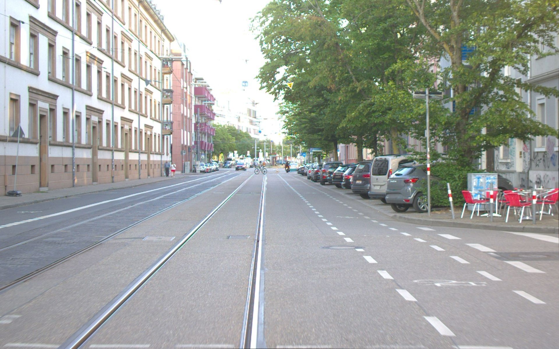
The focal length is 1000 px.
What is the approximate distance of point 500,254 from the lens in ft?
53.5

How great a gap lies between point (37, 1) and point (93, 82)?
13692 millimetres

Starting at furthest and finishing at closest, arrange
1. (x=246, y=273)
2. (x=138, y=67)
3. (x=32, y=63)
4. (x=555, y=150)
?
1. (x=138, y=67)
2. (x=32, y=63)
3. (x=555, y=150)
4. (x=246, y=273)

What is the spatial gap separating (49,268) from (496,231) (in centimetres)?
1150

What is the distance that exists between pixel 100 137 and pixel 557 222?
4169cm

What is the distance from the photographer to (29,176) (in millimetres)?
43576

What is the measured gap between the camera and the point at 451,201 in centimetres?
2864

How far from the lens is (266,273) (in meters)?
13.2

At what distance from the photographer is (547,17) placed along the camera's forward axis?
24447 mm

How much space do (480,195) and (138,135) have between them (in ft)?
179

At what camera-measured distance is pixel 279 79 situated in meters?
61.2

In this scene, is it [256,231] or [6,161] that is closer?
[256,231]

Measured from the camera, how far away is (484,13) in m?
26.9

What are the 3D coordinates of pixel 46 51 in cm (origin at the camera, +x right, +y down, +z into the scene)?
(-1089, -560, 4695)

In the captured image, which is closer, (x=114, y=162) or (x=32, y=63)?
(x=32, y=63)

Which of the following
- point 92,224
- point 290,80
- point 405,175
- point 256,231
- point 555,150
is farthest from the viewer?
point 290,80

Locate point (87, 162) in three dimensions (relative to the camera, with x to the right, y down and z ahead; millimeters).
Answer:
(-10888, -479, 57081)

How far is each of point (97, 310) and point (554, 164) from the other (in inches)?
1171

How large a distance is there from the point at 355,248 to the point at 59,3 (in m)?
36.9

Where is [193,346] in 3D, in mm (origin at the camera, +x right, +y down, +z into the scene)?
(-683, 1420, 8133)

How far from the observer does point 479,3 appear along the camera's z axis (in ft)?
92.4

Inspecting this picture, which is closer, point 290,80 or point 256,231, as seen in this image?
point 256,231

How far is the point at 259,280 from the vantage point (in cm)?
1290
